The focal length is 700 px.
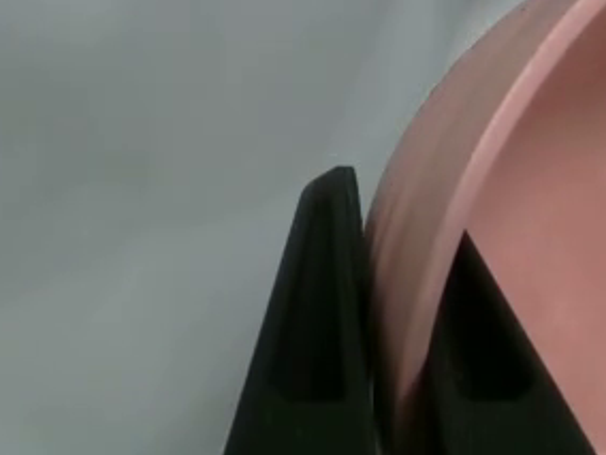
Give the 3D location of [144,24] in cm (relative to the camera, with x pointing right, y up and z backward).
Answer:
(-4.7, 5.9, -20.8)

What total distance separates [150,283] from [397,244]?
9.00 inches

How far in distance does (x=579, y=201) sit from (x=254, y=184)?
0.186 meters

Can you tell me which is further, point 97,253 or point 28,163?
point 97,253

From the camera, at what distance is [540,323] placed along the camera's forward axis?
149 mm

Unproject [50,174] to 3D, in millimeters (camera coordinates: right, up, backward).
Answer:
(-78, 17, -221)

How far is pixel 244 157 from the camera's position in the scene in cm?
29.4

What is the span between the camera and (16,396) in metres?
0.287

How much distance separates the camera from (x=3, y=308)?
0.247 m

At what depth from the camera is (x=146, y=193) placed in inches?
10.29

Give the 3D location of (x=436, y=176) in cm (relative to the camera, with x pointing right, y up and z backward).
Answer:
(1.7, 0.6, -8.8)

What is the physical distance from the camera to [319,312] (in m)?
0.089

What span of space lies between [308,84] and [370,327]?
216mm

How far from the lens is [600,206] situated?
149 millimetres

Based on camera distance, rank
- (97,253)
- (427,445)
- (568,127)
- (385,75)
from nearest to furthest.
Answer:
(427,445) → (568,127) → (97,253) → (385,75)

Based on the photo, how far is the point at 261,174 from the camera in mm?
313

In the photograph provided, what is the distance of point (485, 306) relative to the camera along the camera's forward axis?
87mm

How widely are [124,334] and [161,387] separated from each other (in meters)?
0.074

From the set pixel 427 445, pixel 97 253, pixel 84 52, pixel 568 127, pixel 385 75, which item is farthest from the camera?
pixel 385 75

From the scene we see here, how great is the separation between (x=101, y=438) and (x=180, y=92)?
0.702 feet

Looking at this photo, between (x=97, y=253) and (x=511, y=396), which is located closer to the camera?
(x=511, y=396)

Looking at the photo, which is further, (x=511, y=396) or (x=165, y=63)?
(x=165, y=63)

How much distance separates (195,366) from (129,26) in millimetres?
233
